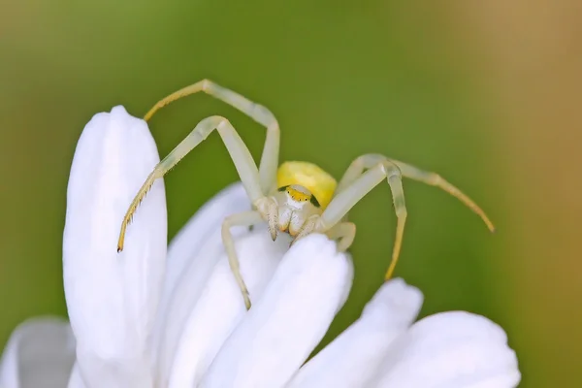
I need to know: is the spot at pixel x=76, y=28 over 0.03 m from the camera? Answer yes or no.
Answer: yes
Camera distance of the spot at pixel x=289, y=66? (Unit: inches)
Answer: 3.2 in
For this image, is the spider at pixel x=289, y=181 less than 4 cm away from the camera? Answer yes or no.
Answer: no
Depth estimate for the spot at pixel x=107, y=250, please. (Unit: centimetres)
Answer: 5.1 cm
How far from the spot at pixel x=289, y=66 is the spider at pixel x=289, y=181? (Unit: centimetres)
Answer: 1.8 cm
